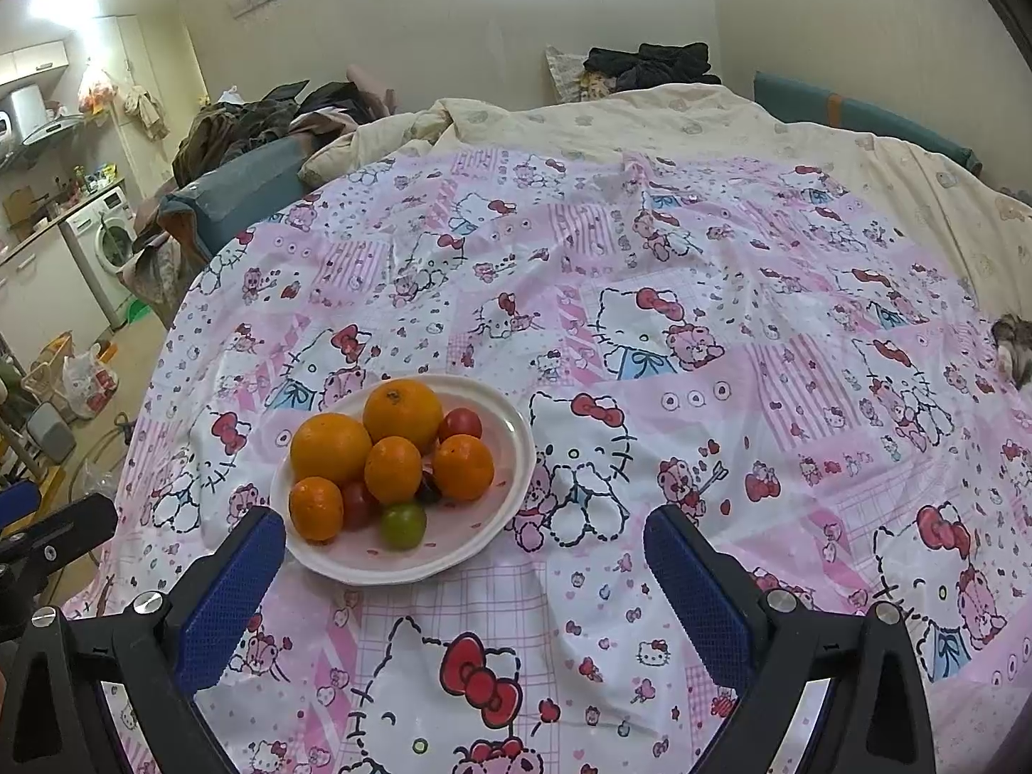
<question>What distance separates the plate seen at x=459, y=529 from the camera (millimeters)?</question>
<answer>Close to 281 millimeters.</answer>
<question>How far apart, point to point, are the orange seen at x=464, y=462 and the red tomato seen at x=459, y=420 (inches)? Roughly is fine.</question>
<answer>2 inches</answer>
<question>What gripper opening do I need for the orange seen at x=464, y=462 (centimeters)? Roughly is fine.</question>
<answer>Close to 4 centimeters.</answer>
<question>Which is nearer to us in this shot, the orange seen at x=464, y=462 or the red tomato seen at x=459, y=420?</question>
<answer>The orange is closer to the camera.</answer>
